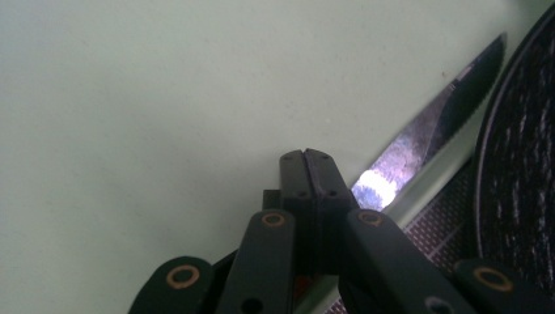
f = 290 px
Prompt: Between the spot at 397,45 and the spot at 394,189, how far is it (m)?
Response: 0.059 m

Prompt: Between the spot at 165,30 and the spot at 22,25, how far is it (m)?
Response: 0.071 m

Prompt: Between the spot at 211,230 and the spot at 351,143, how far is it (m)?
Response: 0.067 m

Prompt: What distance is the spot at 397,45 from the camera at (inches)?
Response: 4.6 in

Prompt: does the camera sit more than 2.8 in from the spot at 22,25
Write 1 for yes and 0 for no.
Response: 1

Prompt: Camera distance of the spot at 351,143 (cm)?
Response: 11.5 cm

